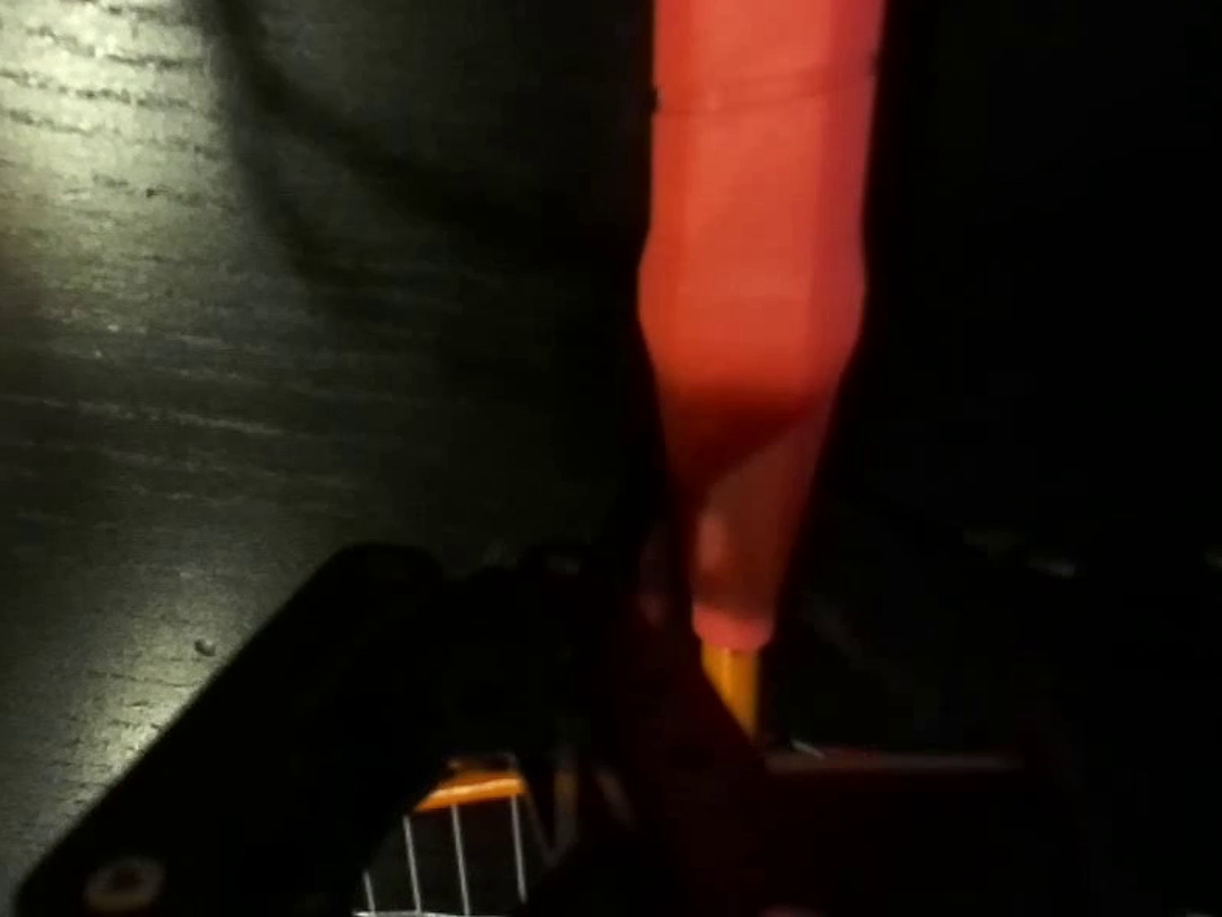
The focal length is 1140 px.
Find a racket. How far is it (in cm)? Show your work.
Position in the image: (762, 174)
Endpoints: (648, 221), (863, 231)
Size in pixels = √((863 − 648)² + (231 − 221)²) = 215 px
Physical size ≈ 2.7 cm
Distance = focal length × physical size ÷ size in pixels = 1140 × 2.7 ÷ 215 = 14.3 cm
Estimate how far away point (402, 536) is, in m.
0.198
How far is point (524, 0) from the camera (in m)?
0.162
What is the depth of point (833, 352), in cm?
14.6
